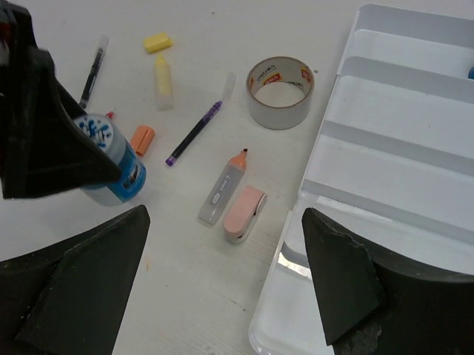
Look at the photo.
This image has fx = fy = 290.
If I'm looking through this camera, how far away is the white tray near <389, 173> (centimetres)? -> 34.0
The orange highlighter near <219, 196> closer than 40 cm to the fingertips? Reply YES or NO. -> YES
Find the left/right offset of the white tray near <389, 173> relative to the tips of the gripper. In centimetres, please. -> right: 18.4
